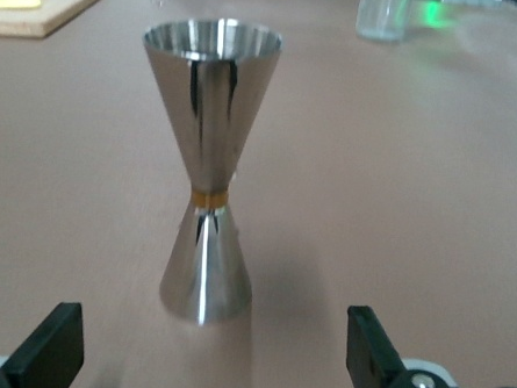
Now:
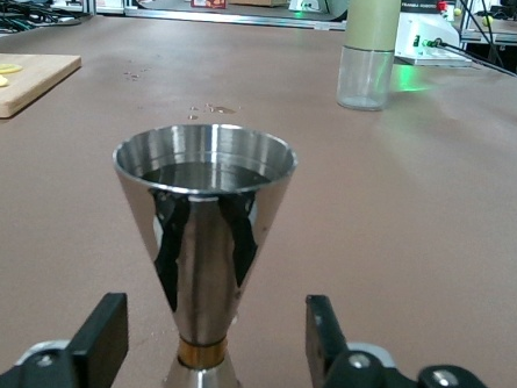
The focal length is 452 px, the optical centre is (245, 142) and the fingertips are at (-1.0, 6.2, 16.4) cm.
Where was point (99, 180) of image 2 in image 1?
[127, 91]
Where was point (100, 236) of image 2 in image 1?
[128, 135]
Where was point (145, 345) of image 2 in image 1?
[166, 214]
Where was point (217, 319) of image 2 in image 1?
[220, 167]
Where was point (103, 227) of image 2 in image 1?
[131, 129]
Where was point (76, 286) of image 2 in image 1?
[108, 173]
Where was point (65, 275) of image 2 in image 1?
[99, 165]
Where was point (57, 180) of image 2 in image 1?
[90, 91]
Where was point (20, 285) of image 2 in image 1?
[61, 170]
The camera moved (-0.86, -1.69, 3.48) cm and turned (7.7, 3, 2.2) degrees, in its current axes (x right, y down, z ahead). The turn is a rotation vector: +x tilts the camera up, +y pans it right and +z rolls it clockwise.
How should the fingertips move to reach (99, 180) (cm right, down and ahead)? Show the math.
Match in image 1: (127, 91)
Lens distortion: small, but the point shifts too little to triangulate reliably
Estimated depth ≈ 36.0 cm
Right of the camera = (x − centre x) × depth ÷ focal length = (99 − 245) × 36.0 ÷ 452 = -11.6 cm
Down from the camera = (y − centre y) × depth ÷ focal length = (180 − 142) × 36.0 ÷ 452 = 3.0 cm
Offset = (right, down, depth) − fingertips = (-11.6, 3.0, 36.0) − (-1.0, 6.2, 16.4) = (-10.6, -3.2, 19.6) cm
Would closing now pinch that exact spot? no
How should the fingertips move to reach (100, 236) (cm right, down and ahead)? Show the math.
Match in image 1: (128, 135)
Lens distortion: small
Corrected for the turn = (128, 135) rotated by (-7.7, -3, -2.2) degrees = (102, 201)
Disparity in y = 201 − 236 = -35 px
Pixels from centre = 201 − 142 = 59 px
Depth = (focal length × move down − pixels from centre × move ahead) ÷ disparity = (452 × (-1.69) − 59 × 3.48) ÷ (-35) = (-763.88 − 205.32) ÷ (-35) = -969.2 ÷ (-35) = 27.7 cm
Right of the camera = (x − centre x) × depth ÷ focal length = (100 − 245) × 27.7 ÷ 452 = -8.9 cm
Down from the camera = (y − centre y) × depth ÷ focal length = (236 − 142) × 27.7 ÷ 452 = 5.8 cm
Offset = (right, down, depth) − fingertips = (-8.9, 5.8, 27.7) − (-1.0, 6.2, 16.4) = (-7.9, -0.4, 11.3) cm
Would closing now pinch that exact spot? no
